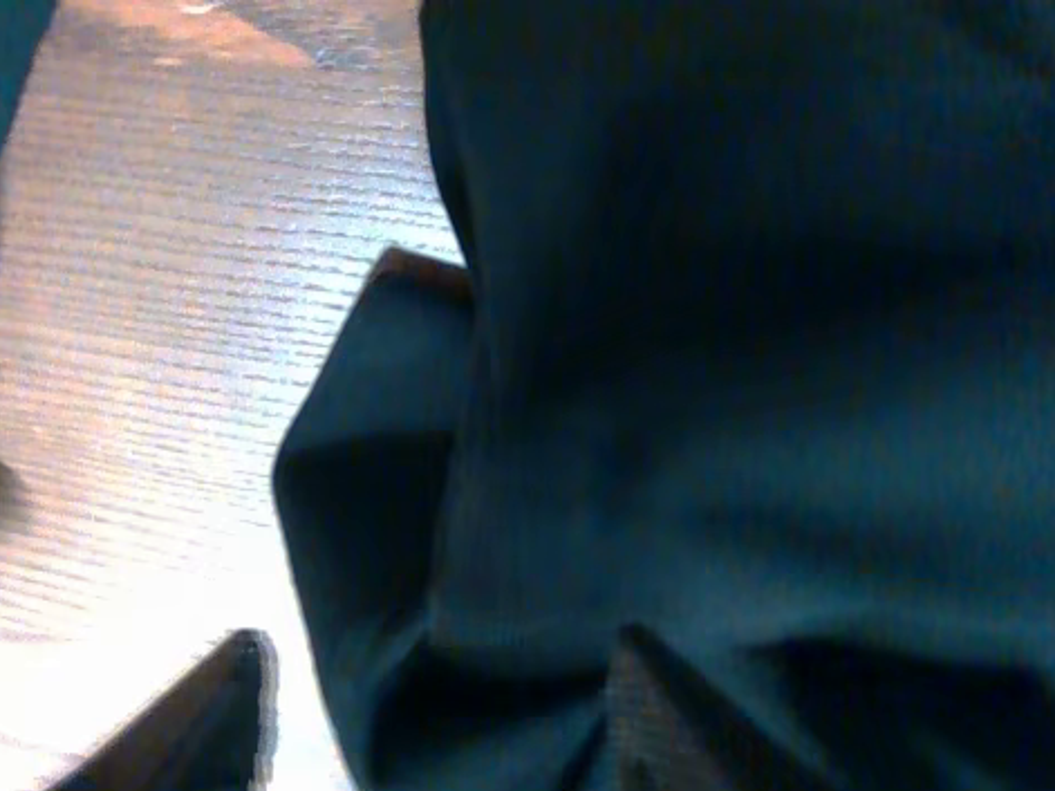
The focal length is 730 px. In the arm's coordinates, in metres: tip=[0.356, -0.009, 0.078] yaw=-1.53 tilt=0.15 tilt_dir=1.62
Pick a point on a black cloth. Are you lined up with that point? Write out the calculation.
Black cloth: pixel (755, 357)
Spot straight below the gripper: (474, 400)
Offset right in the image ≈ 0.055 m
Offset up in the image ≈ 0.019 m
Image right, in the arm's axes = (cos(yaw), sin(yaw)) = (cos(-1.53), sin(-1.53)) = (0.041, -0.999)
Image up, in the arm's axes = (-sin(yaw), cos(yaw)) = (0.999, 0.041)
Move = offset right * image right + offset up * image up = 0.055 * (0.041, -0.999) + 0.019 * (0.999, 0.041) = (0.021, -0.054) m
Target = tip + move = (0.356, -0.009) + (0.021, -0.054) = (0.377, -0.063) m
Length of the move = sqrt(0.021^2 + (-0.054)^2) = 0.058 m
Lined up (within 0.02 m)? 0.058 >= 0.02, so no
